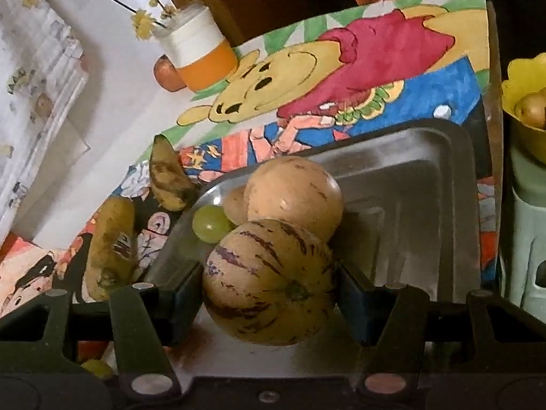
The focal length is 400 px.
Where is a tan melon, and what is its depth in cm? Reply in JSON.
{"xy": [295, 198], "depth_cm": 18.5}
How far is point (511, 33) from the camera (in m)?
0.568
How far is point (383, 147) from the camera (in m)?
0.225
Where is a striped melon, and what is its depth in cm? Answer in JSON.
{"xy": [270, 280], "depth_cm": 11.3}
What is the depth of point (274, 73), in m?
0.443
